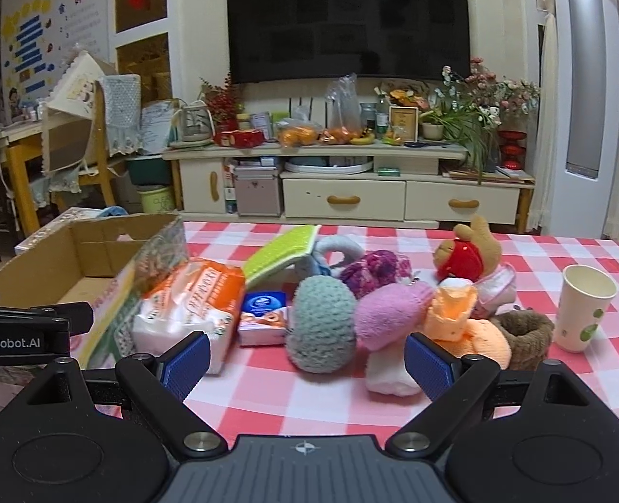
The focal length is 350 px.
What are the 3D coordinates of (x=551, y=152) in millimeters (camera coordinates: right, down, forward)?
(957, -391, 1135)

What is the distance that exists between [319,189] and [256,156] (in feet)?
1.010

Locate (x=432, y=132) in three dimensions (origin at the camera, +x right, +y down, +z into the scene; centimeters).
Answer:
(52.1, -50.2, 139.4)

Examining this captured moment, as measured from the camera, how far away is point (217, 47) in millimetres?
1601

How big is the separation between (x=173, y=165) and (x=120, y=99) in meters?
0.450

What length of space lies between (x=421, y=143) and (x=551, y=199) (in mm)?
594

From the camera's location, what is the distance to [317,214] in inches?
58.51

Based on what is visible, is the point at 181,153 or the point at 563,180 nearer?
the point at 563,180

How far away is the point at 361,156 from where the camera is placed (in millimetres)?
1434

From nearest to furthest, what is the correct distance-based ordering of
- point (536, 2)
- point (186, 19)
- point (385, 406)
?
1. point (385, 406)
2. point (536, 2)
3. point (186, 19)

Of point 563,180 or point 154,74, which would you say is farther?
point 154,74

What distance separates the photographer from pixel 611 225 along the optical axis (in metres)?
1.033

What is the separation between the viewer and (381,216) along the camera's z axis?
142.8 centimetres

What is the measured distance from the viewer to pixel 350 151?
1375mm

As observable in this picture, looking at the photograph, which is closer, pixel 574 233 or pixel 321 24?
pixel 574 233

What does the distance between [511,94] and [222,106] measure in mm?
1354

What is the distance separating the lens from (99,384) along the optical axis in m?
0.076

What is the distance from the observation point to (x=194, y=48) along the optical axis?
1625 mm

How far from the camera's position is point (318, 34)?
1.429m

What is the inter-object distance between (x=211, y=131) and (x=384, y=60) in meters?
0.865

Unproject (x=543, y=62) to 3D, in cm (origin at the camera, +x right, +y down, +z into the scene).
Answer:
(96.2, -77.6, 107.9)

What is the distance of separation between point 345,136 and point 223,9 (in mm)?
995

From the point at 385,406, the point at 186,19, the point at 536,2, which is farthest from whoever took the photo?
the point at 186,19
